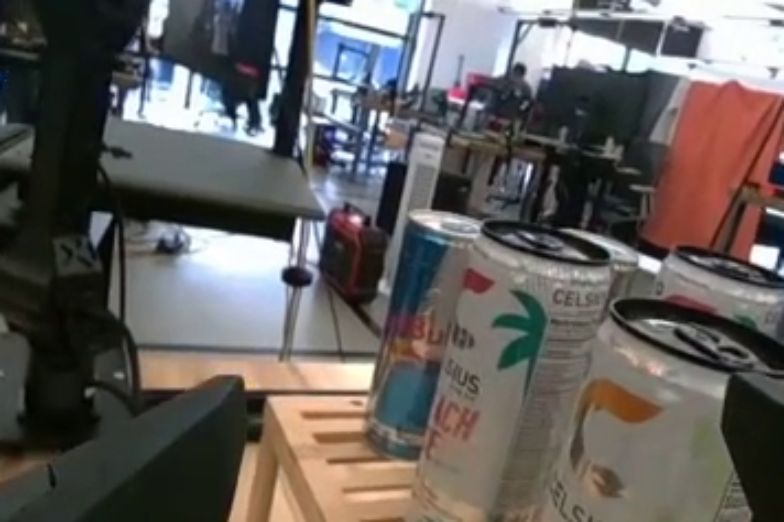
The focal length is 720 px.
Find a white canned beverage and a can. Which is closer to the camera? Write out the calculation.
White canned beverage: at (712, 283), depth ~ 32.0 cm
Can: at (644, 514), depth ~ 19.3 cm
Compare the depths: 19.3 < 32.0
Closer: can
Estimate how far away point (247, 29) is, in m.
1.014
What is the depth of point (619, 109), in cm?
463.2
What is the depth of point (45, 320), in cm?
58.3
